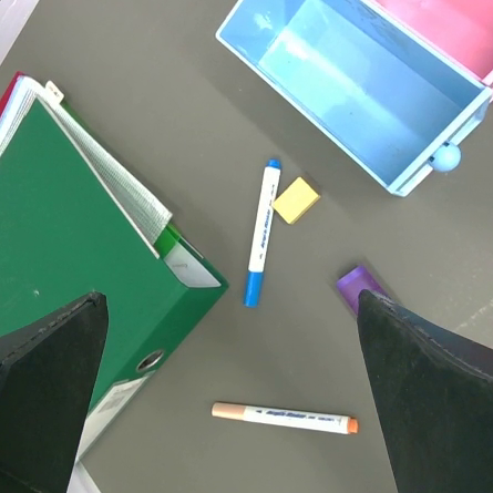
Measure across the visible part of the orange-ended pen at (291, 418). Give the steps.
Actual size ≈ 12.4 cm
Edge pixels: (211, 410), (358, 426)
Size in the image = sqrt((358 - 211)^2 + (426 - 410)^2) = 148 px
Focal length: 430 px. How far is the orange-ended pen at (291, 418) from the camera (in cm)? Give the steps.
Distance = focal length * actual size / size in the image = 430 * 12.4 / 148 = 36.0 cm
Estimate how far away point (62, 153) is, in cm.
41.0
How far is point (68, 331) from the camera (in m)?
0.116
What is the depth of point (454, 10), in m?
0.302
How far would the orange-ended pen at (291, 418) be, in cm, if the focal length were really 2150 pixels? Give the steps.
Distance = focal length * actual size / size in the image = 2150 * 12.4 / 148 = 180.1 cm
